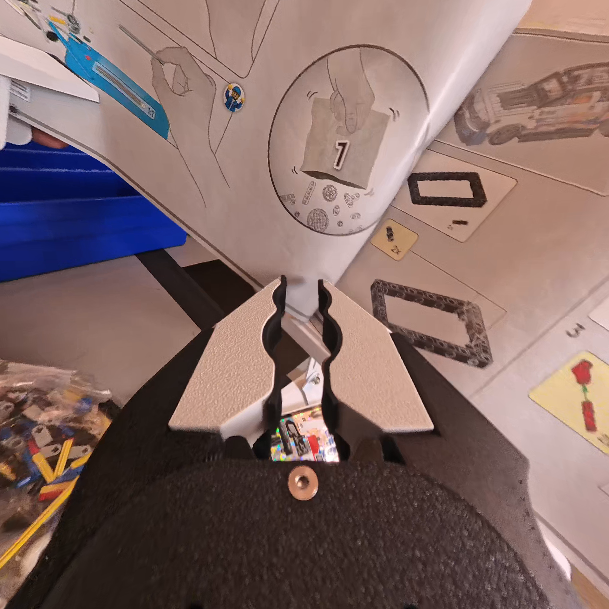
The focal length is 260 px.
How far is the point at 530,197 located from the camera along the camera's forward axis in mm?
120

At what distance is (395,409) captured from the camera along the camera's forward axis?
68 millimetres

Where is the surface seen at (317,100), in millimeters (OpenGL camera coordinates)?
(7, 103, -129)

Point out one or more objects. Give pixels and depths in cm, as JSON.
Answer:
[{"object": "glittery sticker sheet", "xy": [304, 441], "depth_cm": 27.6}, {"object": "lifted page", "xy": [296, 132], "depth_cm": 13.6}]

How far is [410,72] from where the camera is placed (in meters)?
0.117

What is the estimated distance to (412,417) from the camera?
0.066 meters

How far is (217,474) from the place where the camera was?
51 mm

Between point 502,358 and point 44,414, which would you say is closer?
point 502,358

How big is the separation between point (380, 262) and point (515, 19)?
12.3cm

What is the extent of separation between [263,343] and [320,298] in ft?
0.150

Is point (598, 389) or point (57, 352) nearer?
point (598, 389)

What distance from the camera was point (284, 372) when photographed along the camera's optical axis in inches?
13.59

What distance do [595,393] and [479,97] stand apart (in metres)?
0.154

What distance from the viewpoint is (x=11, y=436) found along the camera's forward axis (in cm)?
18.8

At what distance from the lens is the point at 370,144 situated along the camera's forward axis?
5.13 inches

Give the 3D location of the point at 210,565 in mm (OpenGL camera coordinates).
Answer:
(-15, -41, -40)

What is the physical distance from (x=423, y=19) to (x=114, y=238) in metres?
0.417

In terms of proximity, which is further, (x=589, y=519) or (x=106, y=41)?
(x=106, y=41)
